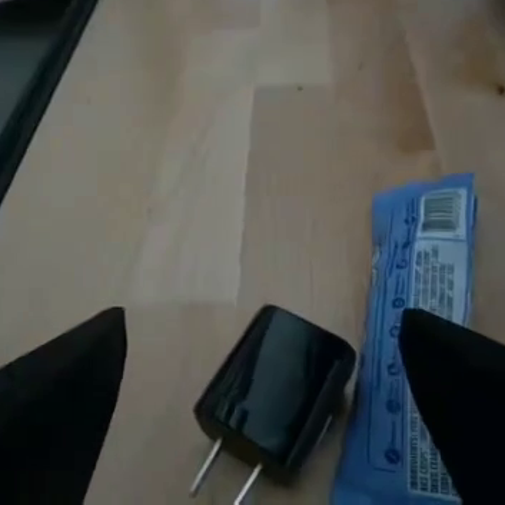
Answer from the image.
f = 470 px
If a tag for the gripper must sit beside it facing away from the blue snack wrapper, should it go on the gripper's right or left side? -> Left
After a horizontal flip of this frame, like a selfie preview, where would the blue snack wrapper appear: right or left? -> Left
